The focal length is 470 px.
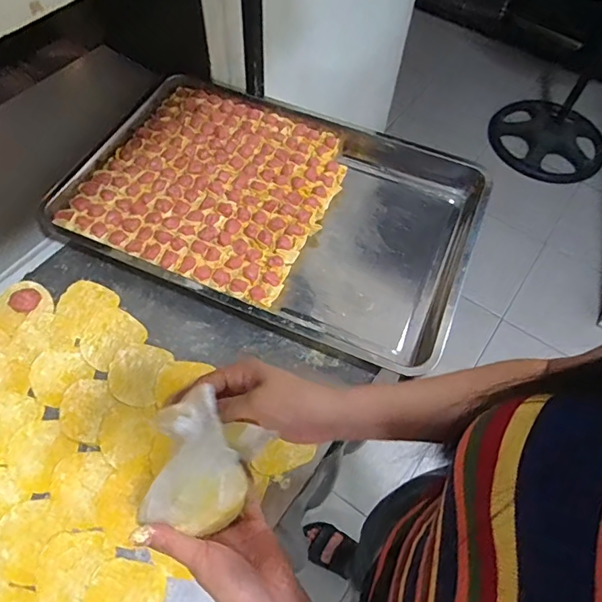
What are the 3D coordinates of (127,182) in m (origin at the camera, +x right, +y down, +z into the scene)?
(-0.263, -0.180, 0.718)

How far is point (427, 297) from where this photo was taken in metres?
0.678

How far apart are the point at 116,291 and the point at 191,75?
413mm

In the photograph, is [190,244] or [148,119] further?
[148,119]

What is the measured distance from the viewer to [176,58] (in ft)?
2.596

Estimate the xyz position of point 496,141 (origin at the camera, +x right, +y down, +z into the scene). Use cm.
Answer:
(83.2, -68.0, 200.9)

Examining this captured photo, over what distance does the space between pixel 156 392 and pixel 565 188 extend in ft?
6.248

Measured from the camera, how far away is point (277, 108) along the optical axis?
2.665 feet

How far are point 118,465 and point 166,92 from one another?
0.616 metres

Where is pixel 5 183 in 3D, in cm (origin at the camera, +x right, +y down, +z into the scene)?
(-47.3, -18.8, 75.4)

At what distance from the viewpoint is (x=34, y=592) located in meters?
0.476

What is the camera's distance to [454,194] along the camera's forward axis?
761 mm

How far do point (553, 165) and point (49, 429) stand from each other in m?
2.025

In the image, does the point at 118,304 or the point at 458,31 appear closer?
the point at 118,304

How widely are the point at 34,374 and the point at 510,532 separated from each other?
0.573m

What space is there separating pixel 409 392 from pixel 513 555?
0.193 m

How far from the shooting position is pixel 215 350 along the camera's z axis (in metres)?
0.621

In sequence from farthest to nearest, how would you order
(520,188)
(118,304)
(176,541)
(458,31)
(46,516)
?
1. (458,31)
2. (520,188)
3. (118,304)
4. (46,516)
5. (176,541)

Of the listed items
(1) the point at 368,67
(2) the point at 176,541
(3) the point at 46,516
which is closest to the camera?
(2) the point at 176,541

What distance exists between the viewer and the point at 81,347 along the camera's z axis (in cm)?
61.3

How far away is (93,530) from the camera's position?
1.670ft

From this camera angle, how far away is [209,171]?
74.3cm

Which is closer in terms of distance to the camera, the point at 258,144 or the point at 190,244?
the point at 190,244
